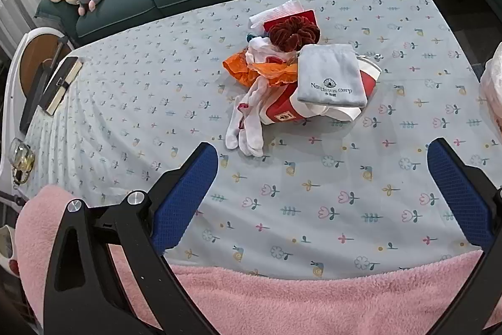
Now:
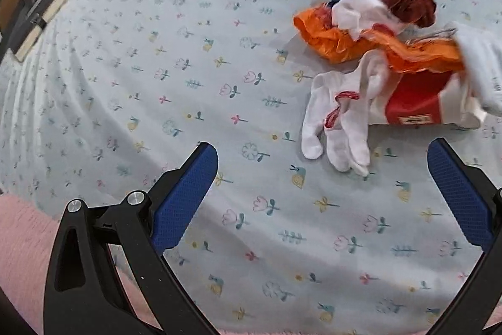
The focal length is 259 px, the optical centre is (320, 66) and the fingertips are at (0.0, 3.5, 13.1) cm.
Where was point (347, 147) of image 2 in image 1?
[246, 138]
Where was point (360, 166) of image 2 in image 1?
[254, 150]
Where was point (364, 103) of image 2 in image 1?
[256, 110]
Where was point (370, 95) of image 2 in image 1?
[254, 104]
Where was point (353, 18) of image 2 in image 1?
[249, 57]
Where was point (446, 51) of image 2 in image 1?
[291, 68]
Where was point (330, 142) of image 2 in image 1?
[241, 138]
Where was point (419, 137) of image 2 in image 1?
[305, 130]
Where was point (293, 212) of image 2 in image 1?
[220, 183]
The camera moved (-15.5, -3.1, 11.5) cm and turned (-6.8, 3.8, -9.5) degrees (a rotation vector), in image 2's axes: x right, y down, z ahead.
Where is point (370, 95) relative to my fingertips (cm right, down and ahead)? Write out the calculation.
Match in image 1: (254, 104)
Lens distortion: small
Corrected for the turn = (254, 104) rotated by (6.8, -3.8, 9.5) degrees = (233, 61)
Disparity in x = 233 - 370 = -137 px
Pixels from centre = 233 - 320 = -87 px
Depth = (focal length * move right - pixels from centre * move ahead) / disparity = (259 * (-15.5) - (-87) * 11.5) / (-137) = (-4014.5 - (-1000.5)) / (-137) = -3014 / (-137) = 22.0 cm
Right of the camera = (x - centre x) * depth / focal length = (370 - 320) * 22.0 / 259 = 4.2 cm
Down from the camera = (y - centre y) * depth / focal length = (95 - 66) * 22.0 / 259 = 2.5 cm
Offset = (right, down, depth) - fingertips = (4.2, 2.5, 22.0) - (0.0, 3.5, 13.1) = (4.2, -1.0, 8.9) cm
Between the fingers? no
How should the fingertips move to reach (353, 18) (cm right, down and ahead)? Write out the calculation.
Match in image 1: (249, 57)
Lens distortion: small
Corrected for the turn = (249, 57) rotated by (6.8, -3.8, 9.5) degrees = (234, 12)
Disparity in x = 234 - 353 = -119 px
Pixels from centre = 234 - 320 = -86 px
Depth = (focal length * move right - pixels from centre * move ahead) / disparity = (259 * (-15.5) - (-86) * 11.5) / (-119) = (-4014.5 - (-989)) / (-119) = -3025.5 / (-119) = 25.4 cm
Right of the camera = (x - centre x) * depth / focal length = (353 - 320) * 25.4 / 259 = 3.2 cm
Down from the camera = (y - centre y) * depth / focal length = (18 - 66) * 25.4 / 259 = -4.7 cm
Offset = (right, down, depth) - fingertips = (3.2, -4.7, 25.4) - (0.0, 3.5, 13.1) = (3.2, -8.2, 12.3) cm
Between the fingers? no
